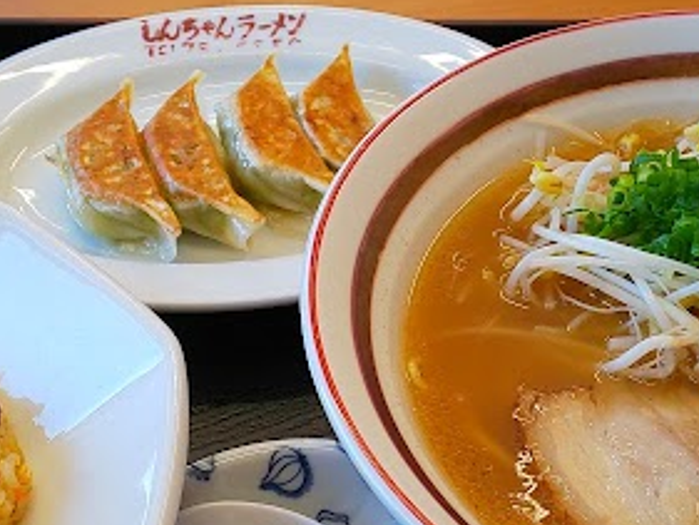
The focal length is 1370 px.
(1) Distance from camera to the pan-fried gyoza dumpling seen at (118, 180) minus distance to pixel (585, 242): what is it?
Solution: 103 millimeters, approximately.
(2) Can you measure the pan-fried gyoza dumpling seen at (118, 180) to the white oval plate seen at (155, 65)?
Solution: roughly 87 millimeters
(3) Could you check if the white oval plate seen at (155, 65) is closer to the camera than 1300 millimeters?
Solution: yep
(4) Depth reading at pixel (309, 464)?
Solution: Roughly 367 millimeters.
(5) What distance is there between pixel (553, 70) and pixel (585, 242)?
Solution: The distance is about 57 millimeters.
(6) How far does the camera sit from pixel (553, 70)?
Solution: The camera is 401 millimeters from pixel (553, 70).
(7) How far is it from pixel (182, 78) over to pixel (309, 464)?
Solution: Around 245 millimeters, point to point.
